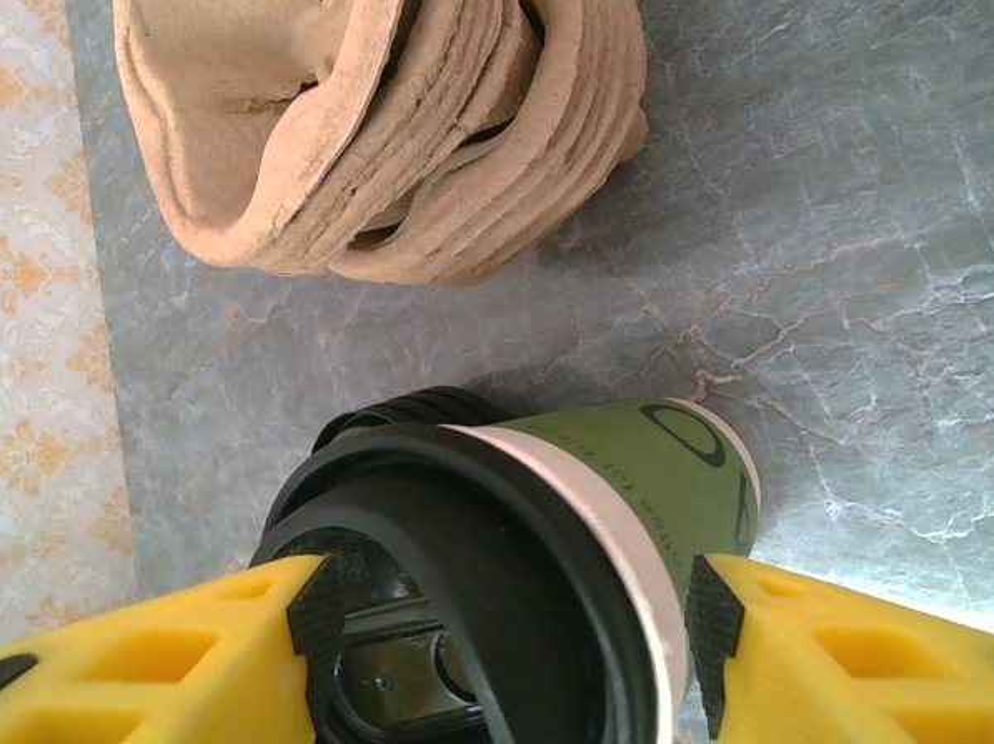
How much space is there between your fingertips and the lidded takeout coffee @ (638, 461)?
7.3 cm

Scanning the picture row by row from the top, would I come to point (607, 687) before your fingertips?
no

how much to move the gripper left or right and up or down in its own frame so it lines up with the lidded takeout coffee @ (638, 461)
3.1 cm right, then 2.5 cm down

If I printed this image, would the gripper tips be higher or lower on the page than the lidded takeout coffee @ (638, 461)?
lower

